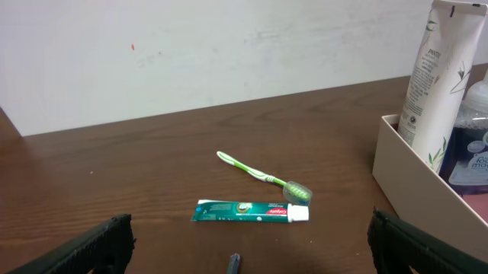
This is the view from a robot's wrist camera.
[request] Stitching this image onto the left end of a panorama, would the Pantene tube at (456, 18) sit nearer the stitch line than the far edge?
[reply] Yes.
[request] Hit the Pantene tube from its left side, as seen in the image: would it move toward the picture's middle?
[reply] No.
